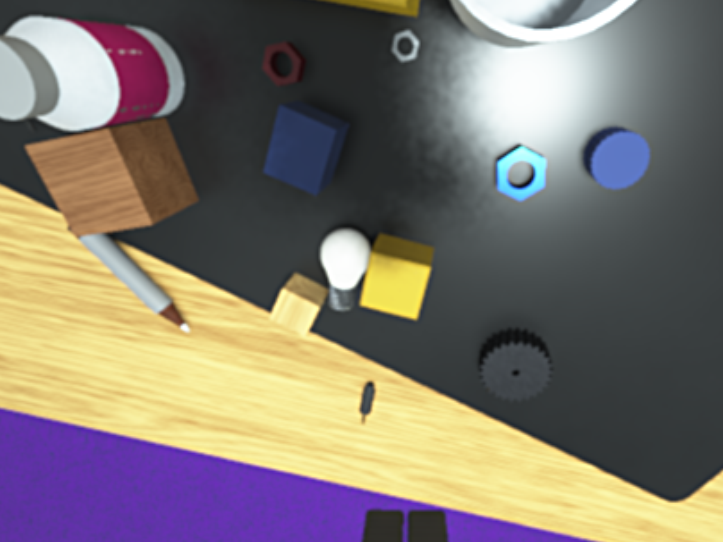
| gripper move to the nut near (530, 181) (L/R, U/D, F/B) | 7.1 centimeters to the right, 8.0 centimeters up, 19.0 centimeters forward |
| the block near (305, 147) sideways distance from gripper | 5.6 centimeters to the left |
| the block near (305, 147) ahead of fingertips along the approach axis | 17.6 centimeters |
| Fingers up or down in cam image for the block near (396, 276) | up |
| fingertips to the nut near (396, 45) along approach axis | 18.2 centimeters |
| tip-to-bulb offset | 3.9 centimeters to the left, 3.1 centimeters up, 19.0 centimeters forward |
